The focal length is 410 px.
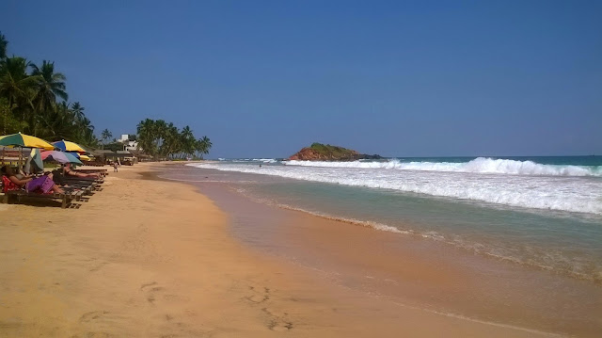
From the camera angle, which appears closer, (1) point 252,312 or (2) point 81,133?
(1) point 252,312

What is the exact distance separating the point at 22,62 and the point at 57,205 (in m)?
39.6

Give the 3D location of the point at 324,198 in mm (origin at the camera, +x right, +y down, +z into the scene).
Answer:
(918, 1162, 16500)

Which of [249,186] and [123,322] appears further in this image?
[249,186]

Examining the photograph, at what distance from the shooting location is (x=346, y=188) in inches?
817

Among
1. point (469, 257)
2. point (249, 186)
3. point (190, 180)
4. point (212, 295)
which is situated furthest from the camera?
point (190, 180)

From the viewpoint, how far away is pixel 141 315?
3666mm

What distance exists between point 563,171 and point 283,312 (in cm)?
3150

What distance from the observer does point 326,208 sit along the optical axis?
43.5 ft

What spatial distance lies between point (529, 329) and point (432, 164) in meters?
45.8

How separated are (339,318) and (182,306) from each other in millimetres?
1505

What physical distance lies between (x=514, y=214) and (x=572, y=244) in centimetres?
397

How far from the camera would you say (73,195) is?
10.8 m

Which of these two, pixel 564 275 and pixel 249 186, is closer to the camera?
pixel 564 275

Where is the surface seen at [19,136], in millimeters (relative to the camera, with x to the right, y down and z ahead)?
(-10135, -1184, 14898)

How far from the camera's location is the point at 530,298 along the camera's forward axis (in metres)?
4.77

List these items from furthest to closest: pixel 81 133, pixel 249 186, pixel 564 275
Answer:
pixel 81 133
pixel 249 186
pixel 564 275

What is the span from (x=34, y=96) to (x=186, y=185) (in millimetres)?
28257

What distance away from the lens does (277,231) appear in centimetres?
908

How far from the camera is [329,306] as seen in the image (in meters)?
4.30

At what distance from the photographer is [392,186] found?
20766 mm

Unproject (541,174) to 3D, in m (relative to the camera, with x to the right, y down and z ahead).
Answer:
(17.04, 0.40, 29.36)

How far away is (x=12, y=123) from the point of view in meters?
30.5
